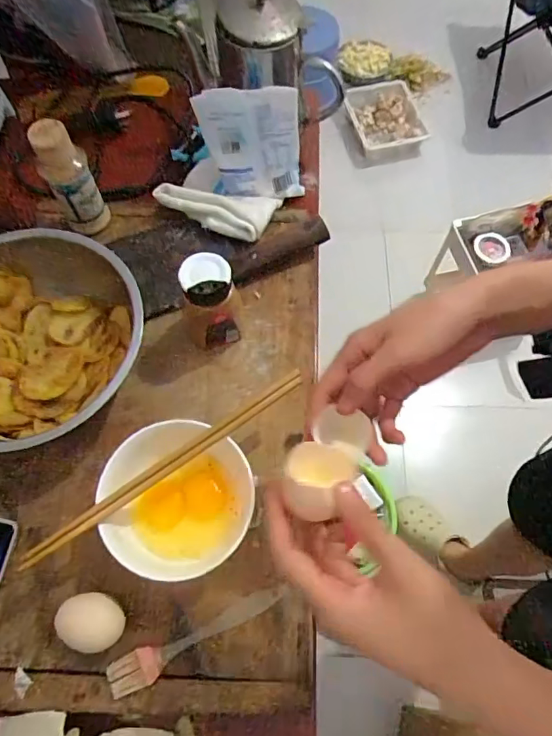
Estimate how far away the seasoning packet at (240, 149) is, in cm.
56.7
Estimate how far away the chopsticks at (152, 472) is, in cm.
40.2
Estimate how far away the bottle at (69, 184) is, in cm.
52.9
